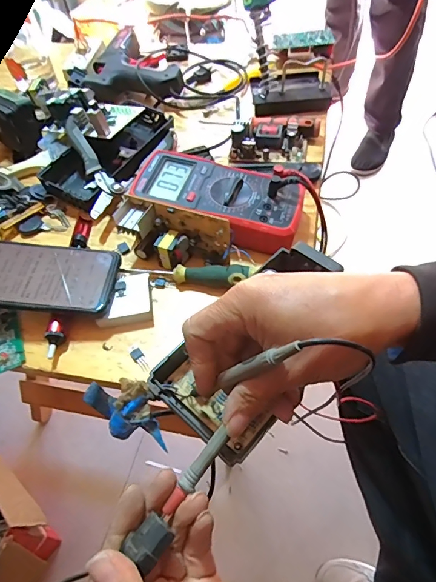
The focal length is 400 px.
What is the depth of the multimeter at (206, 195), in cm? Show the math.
Endpoints: (137, 173), (298, 226)
Real size ≈ 18.5 cm
Size in the image = √((298 − 137)² + (226 − 173)²) = 169 px
Depth = focal length × real size / size in the image = 400 × 18.5 / 169 = 43.8 cm
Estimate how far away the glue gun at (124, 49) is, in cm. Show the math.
Endpoints: (112, 39), (179, 94)
Real size ≈ 13.9 cm
Size in the image = √((179 − 112)² + (94 − 39)²) = 87 px
Depth = focal length × real size / size in the image = 400 × 13.9 / 87 = 63.9 cm
